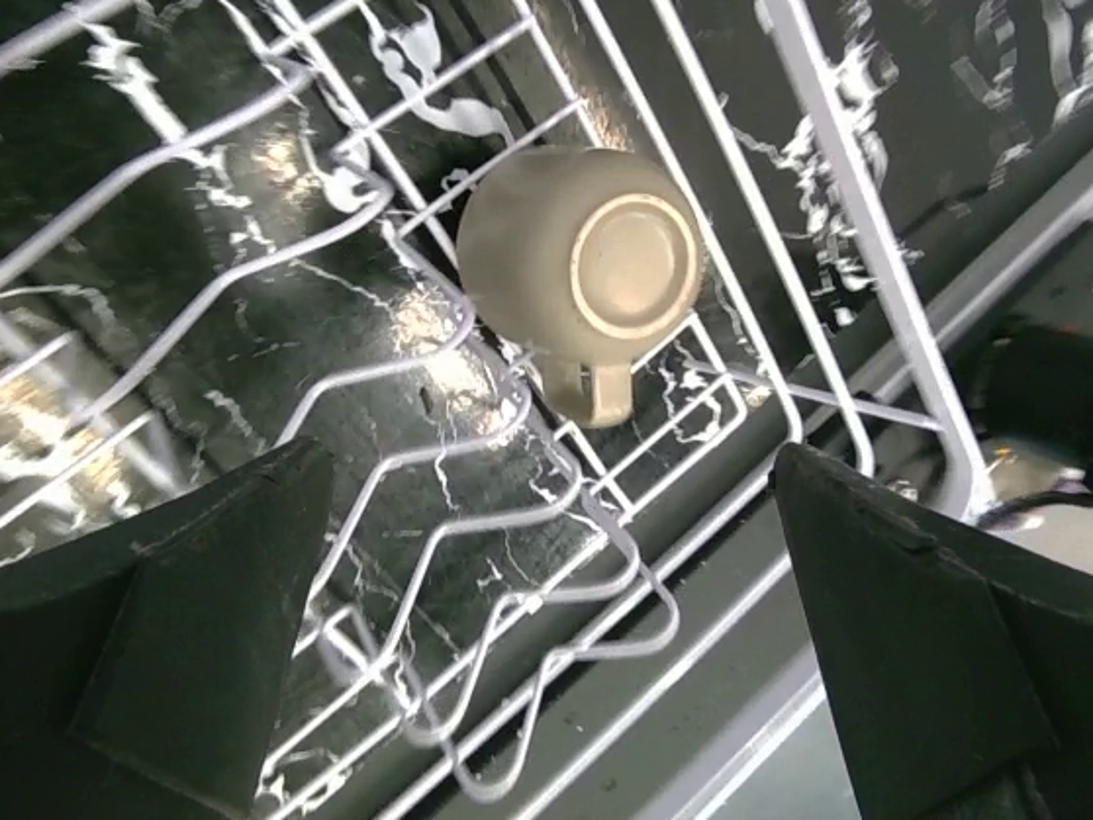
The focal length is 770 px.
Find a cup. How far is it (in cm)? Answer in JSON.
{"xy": [578, 247], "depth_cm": 19.9}
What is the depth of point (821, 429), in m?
0.364
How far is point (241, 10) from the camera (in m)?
0.221
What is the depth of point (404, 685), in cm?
29.7
